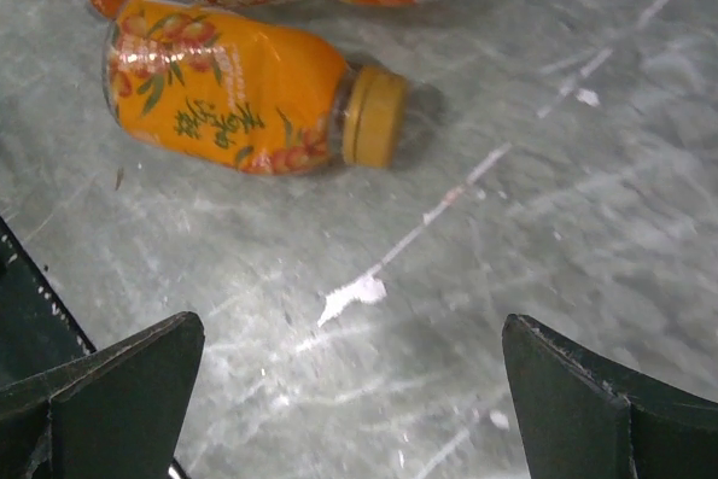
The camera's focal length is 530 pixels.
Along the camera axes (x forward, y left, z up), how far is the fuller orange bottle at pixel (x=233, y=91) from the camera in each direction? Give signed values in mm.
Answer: 200, 54, 65
